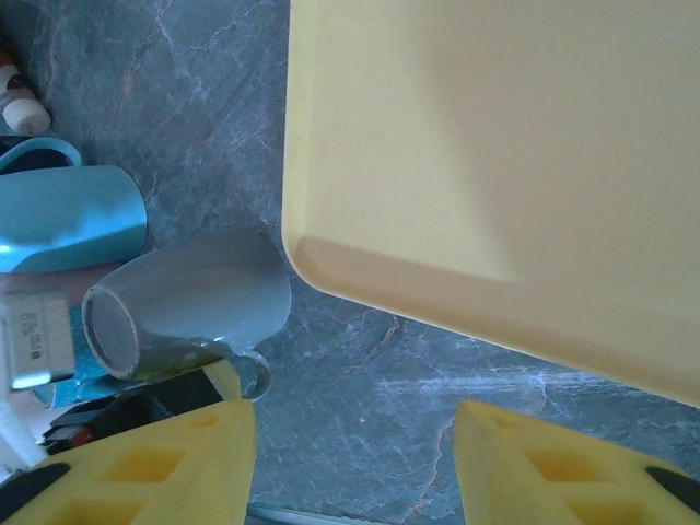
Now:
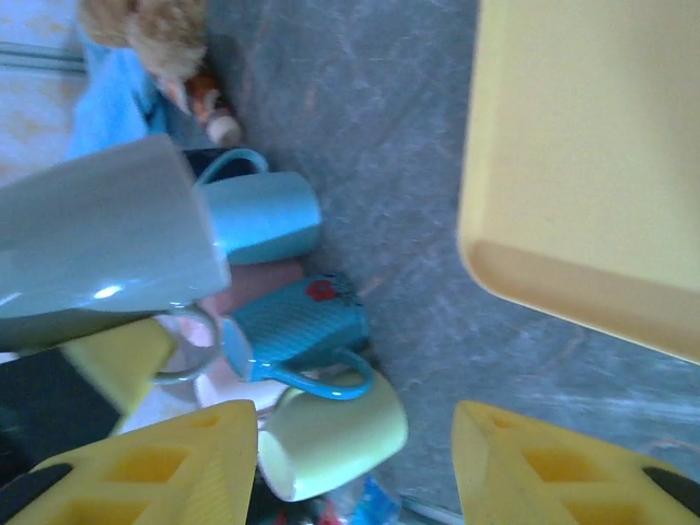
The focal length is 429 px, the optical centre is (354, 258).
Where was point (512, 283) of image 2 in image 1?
[335, 278]
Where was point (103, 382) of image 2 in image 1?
out of view
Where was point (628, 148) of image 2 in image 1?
[423, 148]
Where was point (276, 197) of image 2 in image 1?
[89, 193]
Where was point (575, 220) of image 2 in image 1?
[385, 215]
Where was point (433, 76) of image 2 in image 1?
[253, 69]
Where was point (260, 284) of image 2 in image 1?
[75, 293]
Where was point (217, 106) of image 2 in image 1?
[11, 86]
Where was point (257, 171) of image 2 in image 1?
[69, 163]
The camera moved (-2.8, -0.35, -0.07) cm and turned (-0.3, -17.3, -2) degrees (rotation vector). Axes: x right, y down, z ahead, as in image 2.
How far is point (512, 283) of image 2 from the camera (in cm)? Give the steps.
In image 1: (335, 278)
Lens distortion: small
Without the rotation = (335, 278) rotated by (0.3, 17.3, 2) degrees = (466, 278)
Shift in x = 466 − 512 = -46 px
Pixels from centre = 466 − 354 = 112 px
Depth = (focal length × move right − pixels from centre × move ahead) / shift = (429 × (-2.8) − 112 × (-0.07)) / (-46) = (-1201.2 − (-7.84)) / (-46) = -1193.36 / (-46) = 25.9 cm
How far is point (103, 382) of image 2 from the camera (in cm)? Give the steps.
In image 1: out of view, so can't triangulate
Depth by eye ≈ 16.5 cm
